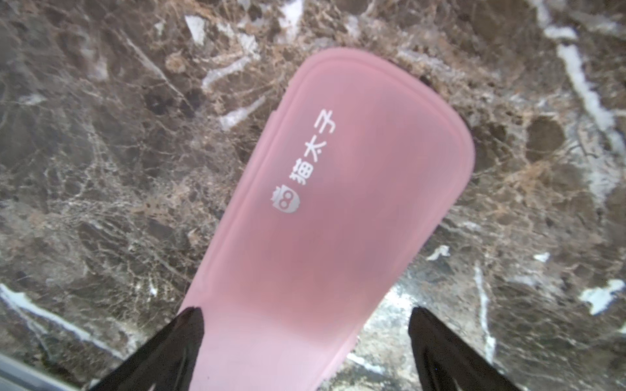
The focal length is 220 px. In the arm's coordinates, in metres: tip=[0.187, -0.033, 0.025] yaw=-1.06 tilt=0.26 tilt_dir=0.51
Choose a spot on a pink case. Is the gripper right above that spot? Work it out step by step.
Pink case: pixel (355, 178)
Where the gripper would land: (306, 318)
Error right in the image ≈ 0.018 m
Error up in the image ≈ 0.057 m
Image right, in the arm's axes = (cos(yaw), sin(yaw)) = (cos(-1.06), sin(-1.06)) = (0.489, -0.872)
Image up, in the arm's axes = (-sin(yaw), cos(yaw)) = (0.872, 0.489)
Move = error right × image right + error up × image up = 0.018 × (0.489, -0.872) + 0.057 × (0.872, 0.489) = (0.059, 0.012) m
New position = tip + move = (0.187, -0.033) + (0.059, 0.012) = (0.246, -0.021) m
Length of the move = √(0.059² + 0.012²) = 0.060 m
Lined up (within 0.02 m)? 0.060 ≥ 0.02, so no
